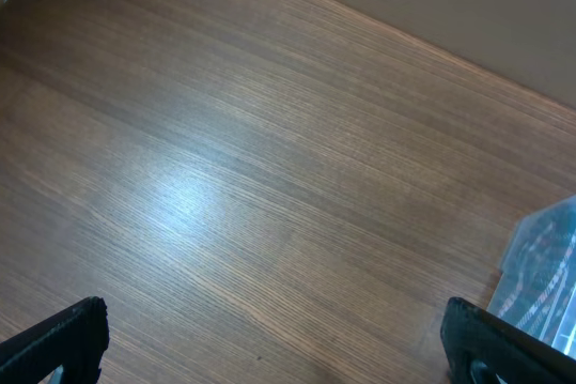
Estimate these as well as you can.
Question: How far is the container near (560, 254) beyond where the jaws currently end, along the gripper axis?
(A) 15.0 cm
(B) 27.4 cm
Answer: A

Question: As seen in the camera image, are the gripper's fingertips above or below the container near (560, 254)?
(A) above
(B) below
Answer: B

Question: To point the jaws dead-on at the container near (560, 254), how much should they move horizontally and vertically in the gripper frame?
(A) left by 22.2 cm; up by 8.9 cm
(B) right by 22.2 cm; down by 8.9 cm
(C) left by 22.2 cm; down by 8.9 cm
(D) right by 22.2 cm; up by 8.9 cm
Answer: B

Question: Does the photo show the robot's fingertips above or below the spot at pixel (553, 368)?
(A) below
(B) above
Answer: B

